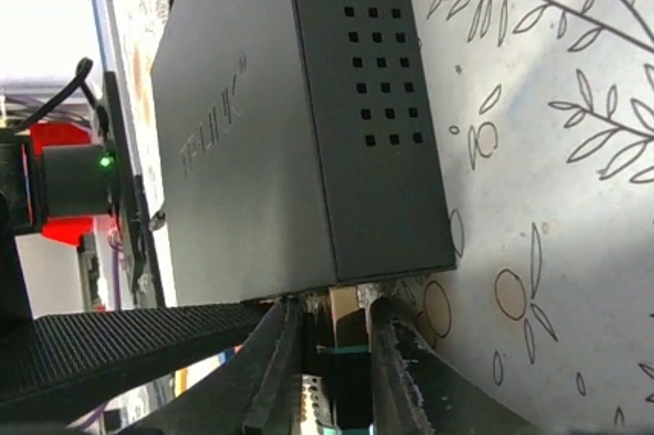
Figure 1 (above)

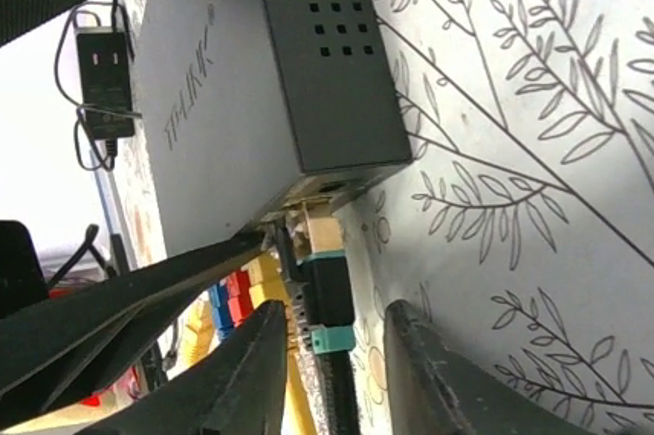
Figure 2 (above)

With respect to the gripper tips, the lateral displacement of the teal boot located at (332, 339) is 1 millimetre left.
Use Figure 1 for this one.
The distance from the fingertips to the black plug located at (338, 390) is 21 millimetres.
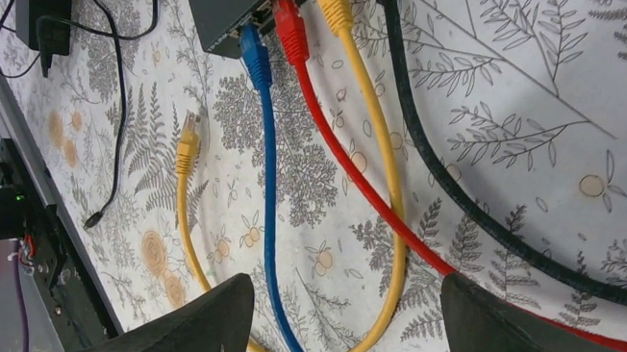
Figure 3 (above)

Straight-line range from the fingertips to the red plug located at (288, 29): 141 millimetres.
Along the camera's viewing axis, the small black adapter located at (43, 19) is 368 millimetres out.
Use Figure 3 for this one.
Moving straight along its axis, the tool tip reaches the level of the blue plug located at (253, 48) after 142 millimetres.
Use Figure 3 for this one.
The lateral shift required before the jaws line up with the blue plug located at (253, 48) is 52 millimetres left.
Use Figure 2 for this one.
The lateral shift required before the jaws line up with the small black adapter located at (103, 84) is 159 millimetres left.
